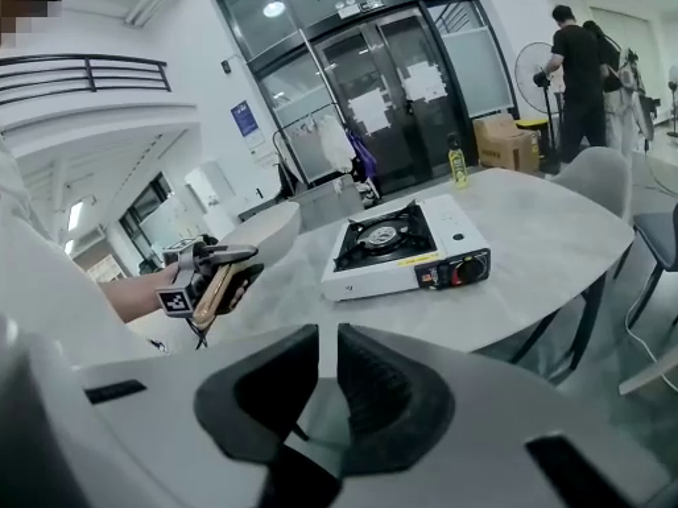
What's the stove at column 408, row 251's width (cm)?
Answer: 30.5 centimeters
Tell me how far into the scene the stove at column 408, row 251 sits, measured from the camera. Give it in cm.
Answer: 36.7 centimeters
